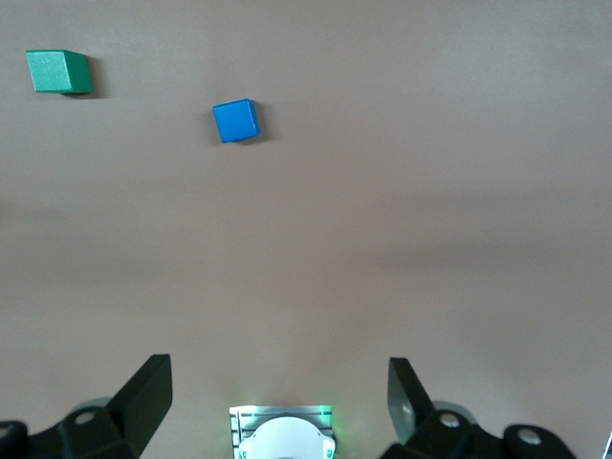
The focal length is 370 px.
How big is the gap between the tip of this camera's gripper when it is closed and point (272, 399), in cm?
59.2

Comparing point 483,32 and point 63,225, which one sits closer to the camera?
point 483,32

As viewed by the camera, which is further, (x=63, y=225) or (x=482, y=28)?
(x=63, y=225)

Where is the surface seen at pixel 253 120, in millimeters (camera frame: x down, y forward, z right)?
(-148, 495, -73)

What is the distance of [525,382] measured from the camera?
0.69m

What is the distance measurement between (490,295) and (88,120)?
27.45 inches

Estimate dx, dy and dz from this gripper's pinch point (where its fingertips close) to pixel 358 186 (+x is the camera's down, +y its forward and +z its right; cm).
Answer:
(-12.8, 40.9, 8.7)

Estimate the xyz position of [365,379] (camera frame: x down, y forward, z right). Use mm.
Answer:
(275, 684, 106)

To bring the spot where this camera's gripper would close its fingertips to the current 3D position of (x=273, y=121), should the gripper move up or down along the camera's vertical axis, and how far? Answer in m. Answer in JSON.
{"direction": "up", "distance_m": 0.219}

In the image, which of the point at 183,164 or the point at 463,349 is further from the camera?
the point at 463,349

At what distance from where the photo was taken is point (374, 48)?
1.686 ft

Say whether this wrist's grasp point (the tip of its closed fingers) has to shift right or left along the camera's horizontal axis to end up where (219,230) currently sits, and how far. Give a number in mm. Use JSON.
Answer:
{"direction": "left", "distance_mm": 131}

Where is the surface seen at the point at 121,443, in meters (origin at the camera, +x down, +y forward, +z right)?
(0.053, 0.092, -0.047)

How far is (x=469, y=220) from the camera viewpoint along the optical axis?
0.59 meters

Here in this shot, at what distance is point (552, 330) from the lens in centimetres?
66.1

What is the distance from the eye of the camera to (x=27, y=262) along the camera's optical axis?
1.964 feet

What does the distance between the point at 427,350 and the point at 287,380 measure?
0.26m

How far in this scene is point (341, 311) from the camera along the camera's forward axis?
2.096 ft

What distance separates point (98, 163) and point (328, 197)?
35.2 centimetres

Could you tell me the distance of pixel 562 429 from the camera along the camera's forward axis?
2.405ft

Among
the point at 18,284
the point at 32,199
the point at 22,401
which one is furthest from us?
the point at 22,401

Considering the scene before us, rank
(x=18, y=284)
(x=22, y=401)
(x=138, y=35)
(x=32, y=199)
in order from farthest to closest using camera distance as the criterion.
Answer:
(x=22, y=401), (x=18, y=284), (x=32, y=199), (x=138, y=35)

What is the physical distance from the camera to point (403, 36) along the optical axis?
1.673ft

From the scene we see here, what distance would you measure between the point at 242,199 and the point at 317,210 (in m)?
0.12

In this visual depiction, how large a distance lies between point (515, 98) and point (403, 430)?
0.56 meters

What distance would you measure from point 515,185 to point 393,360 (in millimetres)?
535

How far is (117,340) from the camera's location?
0.65 m
